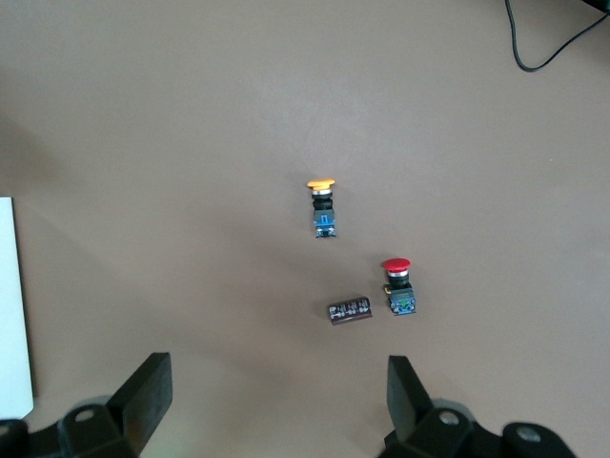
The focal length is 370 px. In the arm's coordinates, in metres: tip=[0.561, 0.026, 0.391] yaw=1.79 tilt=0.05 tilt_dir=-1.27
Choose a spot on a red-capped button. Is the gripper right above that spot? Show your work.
Red-capped button: at (398, 286)
Going straight down, the gripper lands at: (309, 238)
Error right in the picture ~ 0.130 m
Error up in the picture ~ -0.068 m
Picture right, in the arm's axes = (cos(yaw), sin(yaw)) = (cos(1.79), sin(1.79)) = (-0.217, 0.976)
Picture up, in the arm's axes = (-sin(yaw), cos(yaw)) = (-0.976, -0.217)
Move = error right * picture right + error up * picture up = 0.130 * (-0.217, 0.976) + (-0.068) * (-0.976, -0.217) = (0.038, 0.142) m
New position = tip + move = (0.561, 0.026) + (0.038, 0.142) = (0.599, 0.168) m
Distance to move = sqrt(0.038**2 + 0.142**2) = 0.147 m
Lined up (within 0.02 m)? 0.147 >= 0.02, so no
